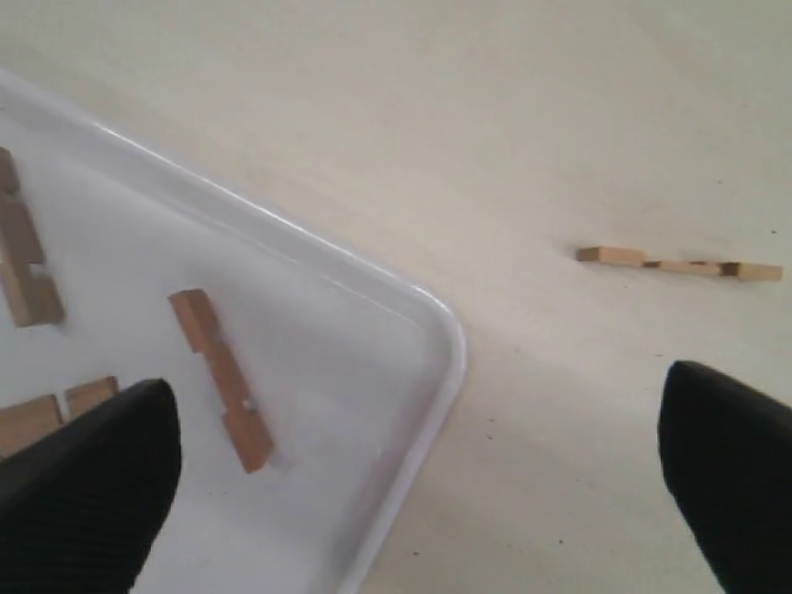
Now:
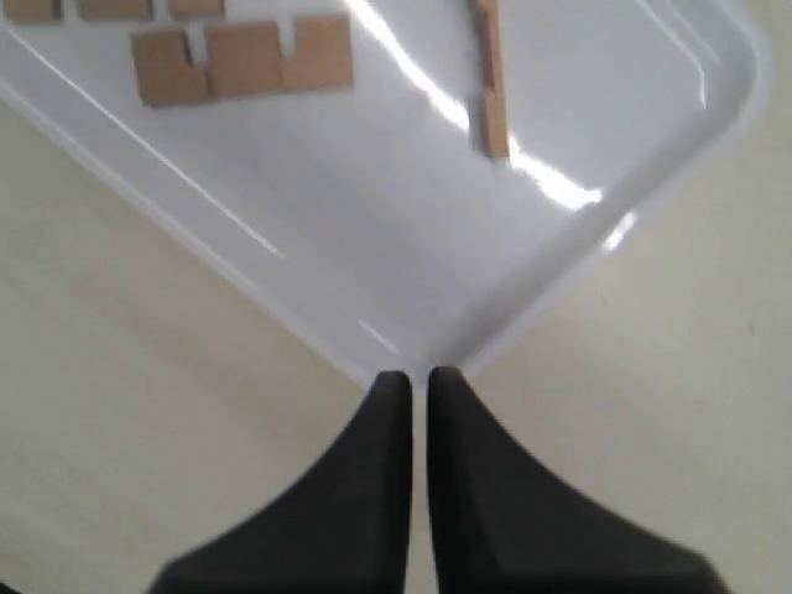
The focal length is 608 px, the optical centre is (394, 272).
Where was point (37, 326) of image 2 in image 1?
out of view
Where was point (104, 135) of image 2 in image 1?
out of view
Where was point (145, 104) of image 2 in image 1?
out of view
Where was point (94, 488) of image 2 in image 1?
out of view
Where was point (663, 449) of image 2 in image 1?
out of view
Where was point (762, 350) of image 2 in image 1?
[592, 557]
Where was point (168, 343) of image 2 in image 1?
out of view
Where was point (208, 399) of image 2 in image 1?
out of view
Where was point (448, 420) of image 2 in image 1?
on the gripper
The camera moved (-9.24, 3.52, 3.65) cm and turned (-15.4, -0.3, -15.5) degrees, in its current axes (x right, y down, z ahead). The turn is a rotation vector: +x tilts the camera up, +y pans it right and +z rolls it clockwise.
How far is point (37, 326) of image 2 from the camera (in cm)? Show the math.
In image 1: out of view, so can't triangulate
Estimated depth ≈ 24.9 cm
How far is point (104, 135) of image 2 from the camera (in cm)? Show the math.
In image 1: out of view, so can't triangulate
Estimated depth ≈ 22.7 cm
